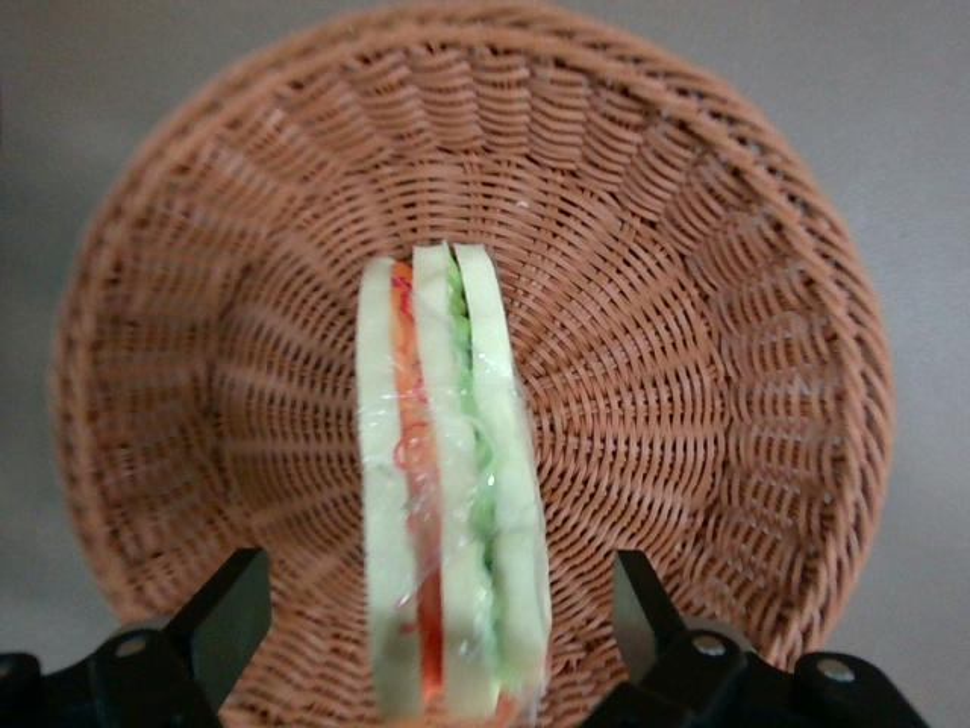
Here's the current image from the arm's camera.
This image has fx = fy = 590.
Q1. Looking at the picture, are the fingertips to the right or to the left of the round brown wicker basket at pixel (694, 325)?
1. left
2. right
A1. 1

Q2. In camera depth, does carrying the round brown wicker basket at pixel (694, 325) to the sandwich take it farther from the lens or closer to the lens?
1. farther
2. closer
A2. 2

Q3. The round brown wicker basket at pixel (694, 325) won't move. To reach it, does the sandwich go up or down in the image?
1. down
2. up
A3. 2

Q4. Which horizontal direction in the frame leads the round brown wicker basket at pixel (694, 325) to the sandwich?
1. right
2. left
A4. 2

